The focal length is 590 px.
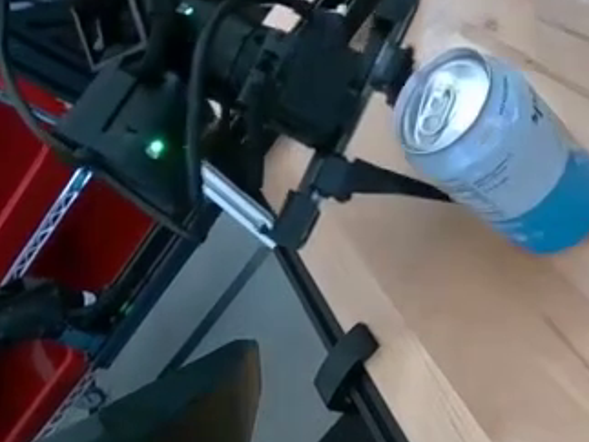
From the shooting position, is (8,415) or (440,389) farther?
(8,415)

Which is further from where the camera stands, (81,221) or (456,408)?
(81,221)

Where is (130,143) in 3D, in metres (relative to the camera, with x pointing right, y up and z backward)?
(-0.082, 0.039, -0.324)

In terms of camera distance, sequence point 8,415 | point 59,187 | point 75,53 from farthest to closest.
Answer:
1. point 8,415
2. point 59,187
3. point 75,53

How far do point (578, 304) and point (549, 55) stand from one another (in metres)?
0.18

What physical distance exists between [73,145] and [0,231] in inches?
58.53

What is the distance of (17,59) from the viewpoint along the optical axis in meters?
0.49

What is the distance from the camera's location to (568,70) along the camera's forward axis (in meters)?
0.37

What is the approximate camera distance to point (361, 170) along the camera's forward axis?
361 mm

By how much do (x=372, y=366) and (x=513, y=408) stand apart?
115mm

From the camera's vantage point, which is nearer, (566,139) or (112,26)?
(566,139)

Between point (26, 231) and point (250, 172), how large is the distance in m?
1.27

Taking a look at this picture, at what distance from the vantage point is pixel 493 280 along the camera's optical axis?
354mm

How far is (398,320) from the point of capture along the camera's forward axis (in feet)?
1.32

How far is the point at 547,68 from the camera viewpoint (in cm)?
38.3

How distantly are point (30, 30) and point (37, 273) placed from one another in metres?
1.49

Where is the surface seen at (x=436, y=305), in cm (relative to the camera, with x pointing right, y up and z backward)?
(9.5, -5.6, -38.1)

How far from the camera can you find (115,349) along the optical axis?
71.0 cm

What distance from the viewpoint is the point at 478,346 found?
0.34m

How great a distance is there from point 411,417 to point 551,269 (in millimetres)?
129

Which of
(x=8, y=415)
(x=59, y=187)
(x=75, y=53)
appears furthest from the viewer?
(x=8, y=415)

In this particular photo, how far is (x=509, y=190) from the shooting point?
26.4cm

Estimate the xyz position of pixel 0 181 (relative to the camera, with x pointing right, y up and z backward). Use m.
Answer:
(-0.783, 0.102, -1.759)
